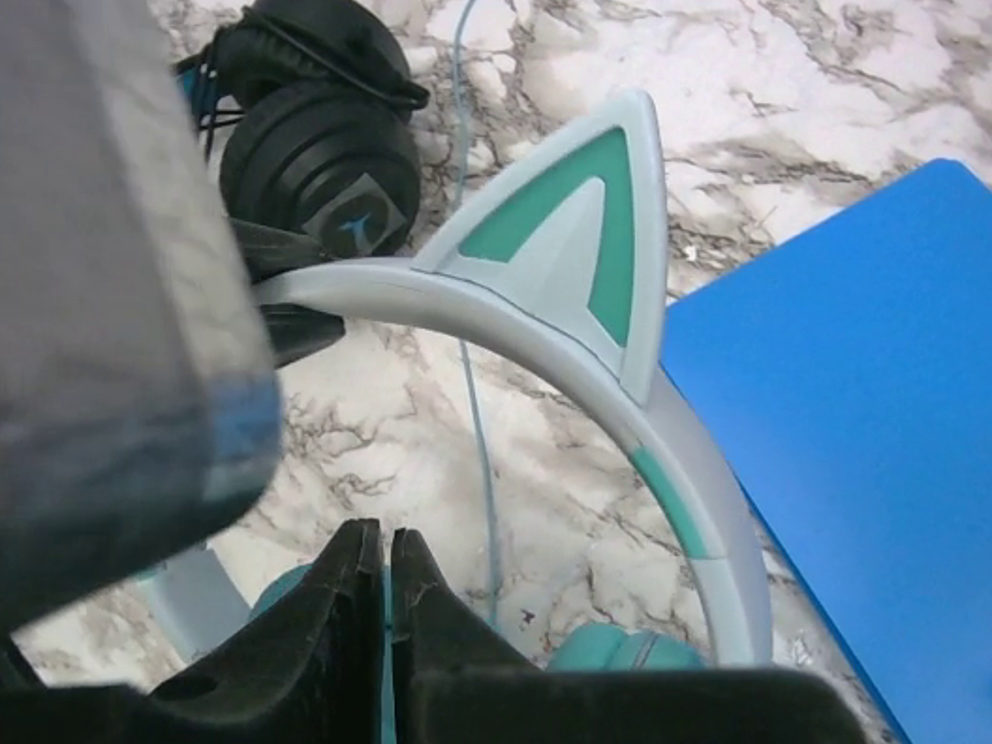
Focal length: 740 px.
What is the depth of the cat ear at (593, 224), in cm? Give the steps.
Physical span ≈ 3.8 cm
Opposite edges: (537, 318), (656, 120)
Span in pixels = √((656 − 537)² + (318 − 120)²) = 231 px
Distance from the camera = focal length × physical span ÷ span in pixels = 740 × 3.8 ÷ 231 = 12.2 cm
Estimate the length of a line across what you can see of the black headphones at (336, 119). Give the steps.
Physical span ≈ 10.5 cm
Opposite edges: (223, 161), (422, 88)
Span in pixels = √((422 − 223)² + (161 − 88)²) = 212 px
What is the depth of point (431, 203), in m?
0.415
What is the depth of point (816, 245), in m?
0.343
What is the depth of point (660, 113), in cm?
38.7
